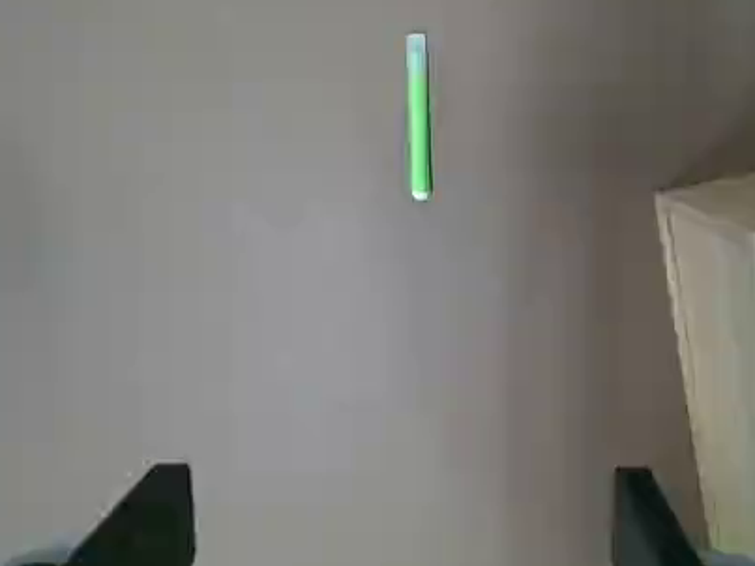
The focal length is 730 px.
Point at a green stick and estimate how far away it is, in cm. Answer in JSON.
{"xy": [414, 44], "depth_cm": 58.7}
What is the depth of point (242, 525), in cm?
65.6
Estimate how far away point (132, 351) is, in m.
0.631
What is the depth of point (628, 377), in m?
0.630
